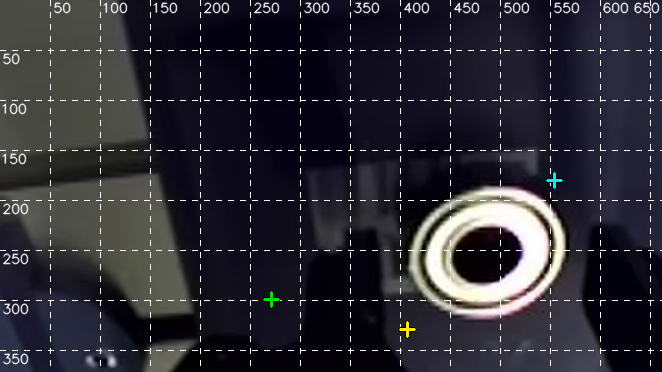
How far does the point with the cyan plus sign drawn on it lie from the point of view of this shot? Roughly 182 mm from the viewpoint.
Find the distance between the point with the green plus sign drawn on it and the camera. Somewhere near 195 mm.
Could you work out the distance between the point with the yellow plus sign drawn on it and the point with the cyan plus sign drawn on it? Close to 52 mm.
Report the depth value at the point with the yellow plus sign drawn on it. About 203 mm.
